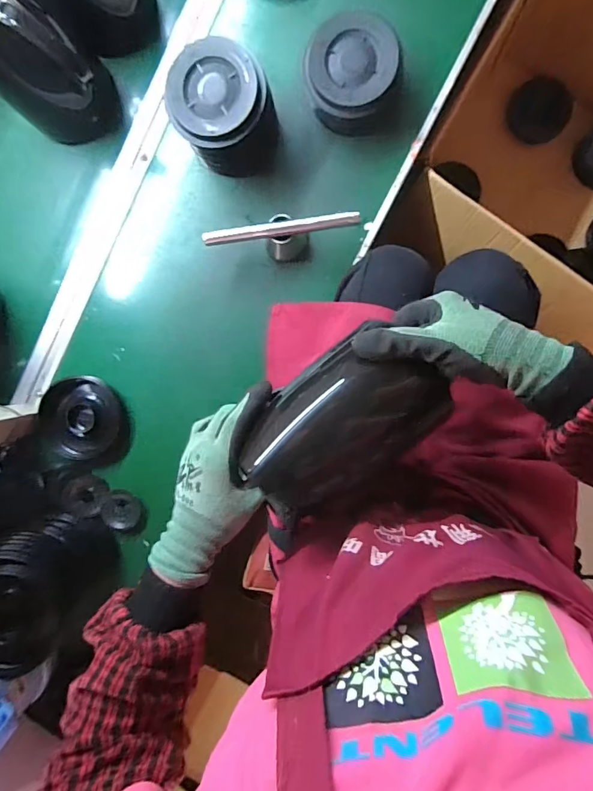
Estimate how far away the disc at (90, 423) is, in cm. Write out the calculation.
Edges: (35, 423), (132, 423)
Real size ~ 14.3 cm
Size in pixels = 132 - 35 = 97 px
Focal length ~ 440 px
Depth = focal length * real size / size in pixels = 440 * 14.3 / 97 = 64.9 cm
